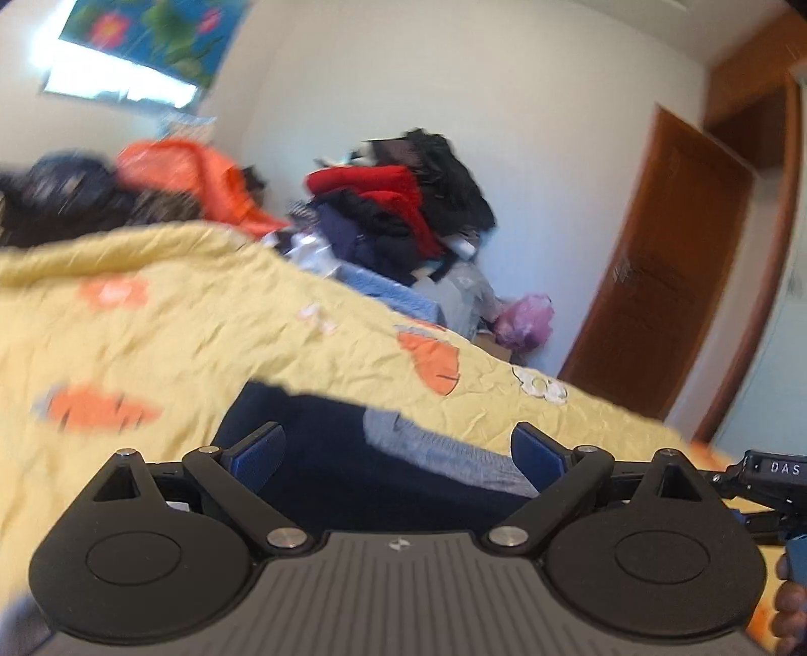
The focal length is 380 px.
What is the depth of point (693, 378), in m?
1.981
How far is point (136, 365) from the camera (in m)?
0.253
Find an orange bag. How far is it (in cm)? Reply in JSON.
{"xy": [186, 172], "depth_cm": 68.9}
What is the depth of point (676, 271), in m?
1.898
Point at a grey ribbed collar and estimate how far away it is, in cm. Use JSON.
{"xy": [444, 454], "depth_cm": 31.2}
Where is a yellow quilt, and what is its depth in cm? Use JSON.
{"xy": [176, 343], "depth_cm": 30.3}
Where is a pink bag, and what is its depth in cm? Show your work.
Pixel: (524, 318)
Edges: (512, 301), (537, 348)
Size in pixels = √((537 − 512)² + (348 − 301)²) = 53 px
Real size ≈ 29.2 cm
Distance = focal length × real size / size in pixels = 380 × 29.2 / 53 = 209.4 cm
